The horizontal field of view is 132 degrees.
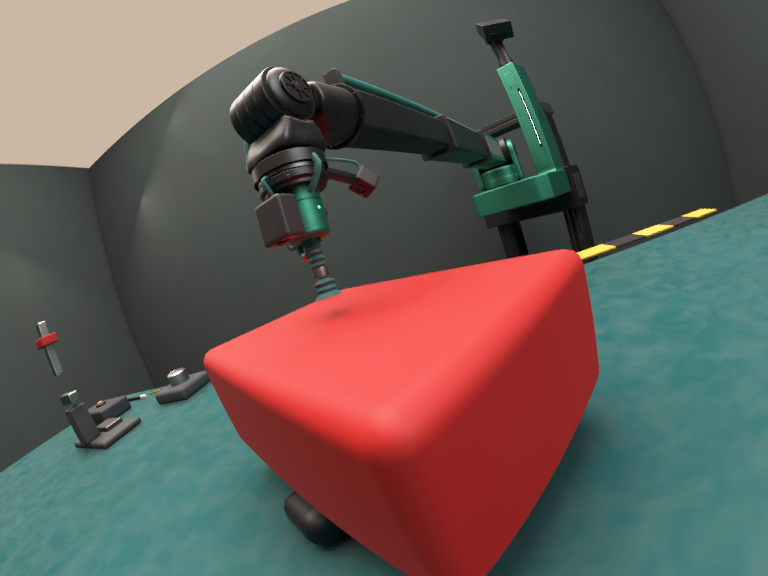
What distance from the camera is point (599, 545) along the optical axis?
12.7cm

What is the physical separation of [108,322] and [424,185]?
98.15 inches

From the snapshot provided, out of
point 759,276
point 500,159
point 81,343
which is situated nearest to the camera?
point 759,276

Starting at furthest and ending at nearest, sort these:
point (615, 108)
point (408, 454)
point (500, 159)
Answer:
1. point (615, 108)
2. point (500, 159)
3. point (408, 454)

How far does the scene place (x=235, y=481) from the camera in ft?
1.063

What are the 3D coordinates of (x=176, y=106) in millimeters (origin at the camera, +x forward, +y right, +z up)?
(1754, -1443, 1262)

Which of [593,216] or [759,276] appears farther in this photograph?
[593,216]

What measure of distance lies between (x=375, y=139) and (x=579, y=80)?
1.861 meters

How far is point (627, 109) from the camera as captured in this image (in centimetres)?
143.7

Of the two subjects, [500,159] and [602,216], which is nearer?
[500,159]

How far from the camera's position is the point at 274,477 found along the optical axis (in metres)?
0.319

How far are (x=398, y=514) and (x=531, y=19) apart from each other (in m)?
2.322

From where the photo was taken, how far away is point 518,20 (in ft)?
4.654

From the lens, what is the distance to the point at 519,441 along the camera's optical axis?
5.03 inches

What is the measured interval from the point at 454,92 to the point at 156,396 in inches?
74.53

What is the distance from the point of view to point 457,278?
25.2 cm

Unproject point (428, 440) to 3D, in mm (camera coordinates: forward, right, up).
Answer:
(92, 13, -46)

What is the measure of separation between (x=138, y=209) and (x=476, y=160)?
7.639 ft

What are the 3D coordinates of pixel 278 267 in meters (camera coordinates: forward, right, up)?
(1.880, -0.619, 0.120)

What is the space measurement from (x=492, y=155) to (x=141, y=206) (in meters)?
2.338

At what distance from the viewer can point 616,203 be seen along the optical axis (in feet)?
5.151

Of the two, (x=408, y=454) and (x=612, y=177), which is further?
(x=612, y=177)

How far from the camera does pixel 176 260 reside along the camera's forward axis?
1.963m
